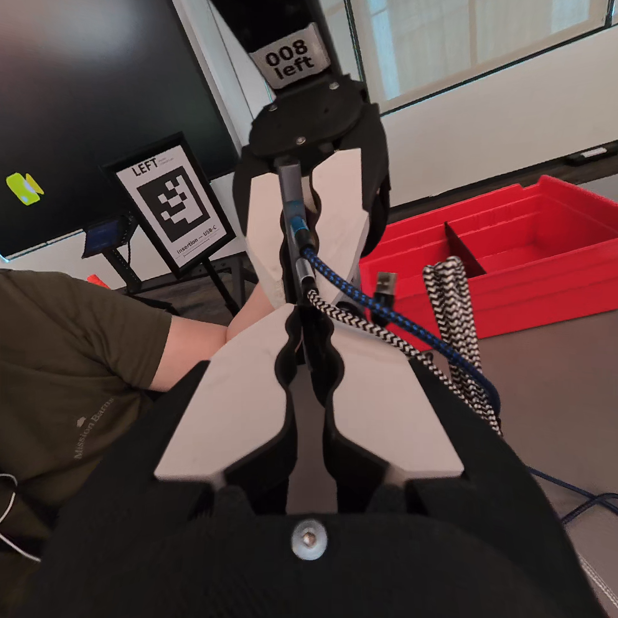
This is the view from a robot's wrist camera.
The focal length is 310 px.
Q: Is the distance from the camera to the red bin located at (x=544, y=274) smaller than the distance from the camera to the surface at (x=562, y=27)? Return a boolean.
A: true
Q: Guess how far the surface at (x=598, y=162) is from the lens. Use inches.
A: 88.2 inches
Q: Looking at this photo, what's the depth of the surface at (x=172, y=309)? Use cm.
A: 244.6 centimetres
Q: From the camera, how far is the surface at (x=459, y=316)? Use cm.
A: 10.8 centimetres
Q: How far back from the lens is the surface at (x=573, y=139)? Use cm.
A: 235.7 centimetres
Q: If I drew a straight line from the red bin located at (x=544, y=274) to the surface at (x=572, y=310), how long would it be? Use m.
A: 0.077 metres
